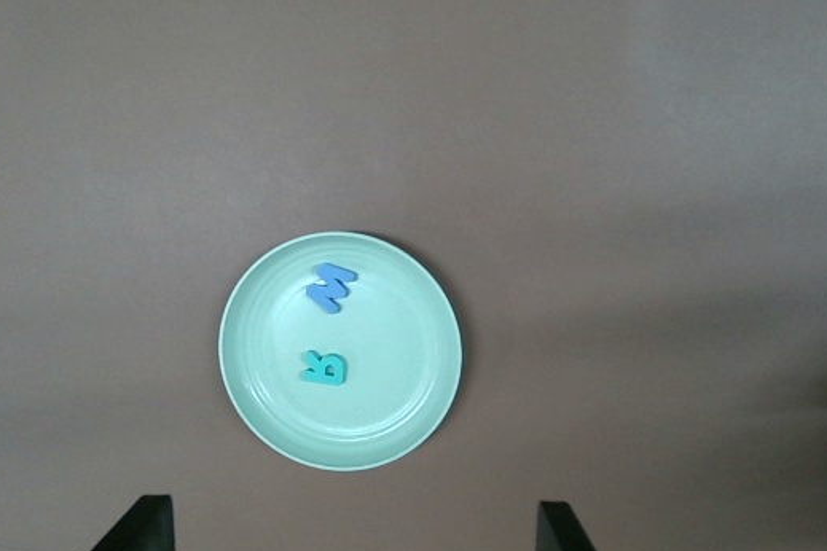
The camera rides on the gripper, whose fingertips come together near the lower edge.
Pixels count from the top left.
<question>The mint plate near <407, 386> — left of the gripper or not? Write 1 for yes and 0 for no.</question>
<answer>0</answer>
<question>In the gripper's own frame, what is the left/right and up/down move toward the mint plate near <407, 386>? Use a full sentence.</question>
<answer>Aligning the claw with the mint plate near <407, 386> in the tool frame takes 2.0 cm to the right and 4.3 cm down.</answer>
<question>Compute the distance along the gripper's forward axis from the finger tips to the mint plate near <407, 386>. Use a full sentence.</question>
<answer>The mint plate near <407, 386> lies ahead of the gripper tips, along the gripper axis, by 35.2 cm.</answer>
